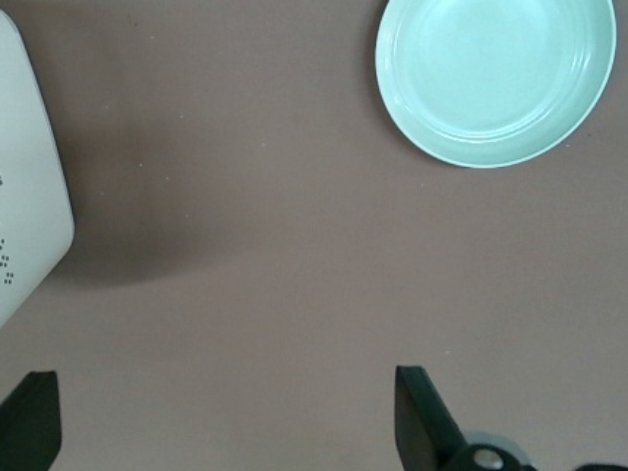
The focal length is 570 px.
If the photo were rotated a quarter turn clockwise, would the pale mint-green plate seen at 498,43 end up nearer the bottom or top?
bottom
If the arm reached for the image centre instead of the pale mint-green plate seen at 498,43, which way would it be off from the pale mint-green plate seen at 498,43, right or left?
left
